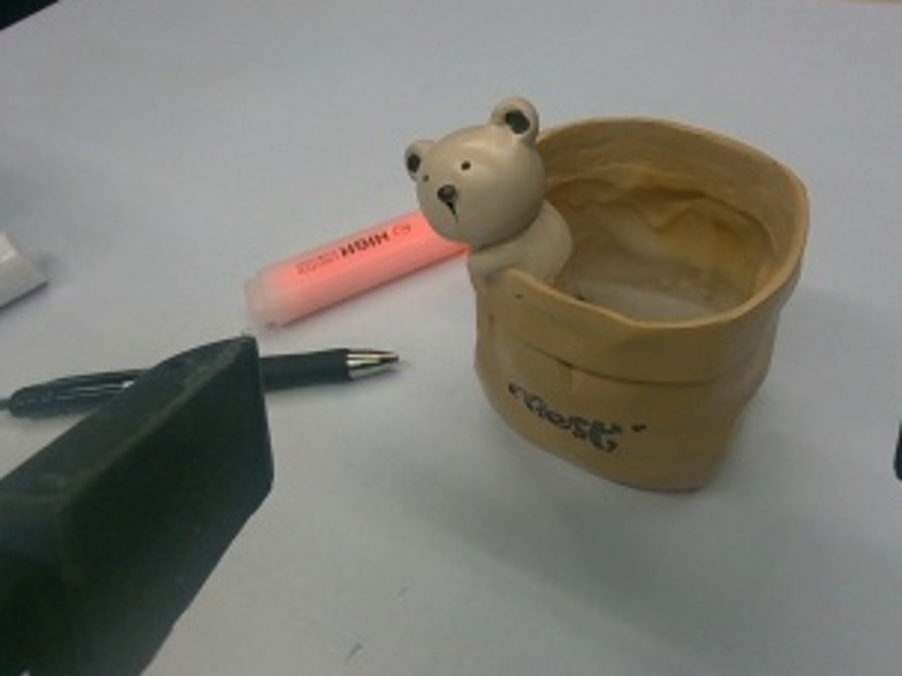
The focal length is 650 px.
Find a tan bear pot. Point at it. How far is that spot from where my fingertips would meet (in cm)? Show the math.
Where the fingertips would meet: pixel (570, 366), depth ≈ 11.2 cm
Tan bear pot: pixel (623, 355), depth ≈ 13.4 cm
Forward = object depth - fingertip depth = 13.4 - 11.2 = 2.2 cm
Right of the fingertips ≈ 1.3 cm
Down from the fingertips ≈ -0.1 cm
Straight-line distance = √(forward² + right² + down²) = √(2.2² + 1.3² + (-0.1)²) = 2.6 cm
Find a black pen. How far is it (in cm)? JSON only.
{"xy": [75, 394], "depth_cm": 22.7}
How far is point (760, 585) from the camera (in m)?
0.162
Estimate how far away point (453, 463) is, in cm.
19.7
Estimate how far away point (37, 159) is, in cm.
35.0
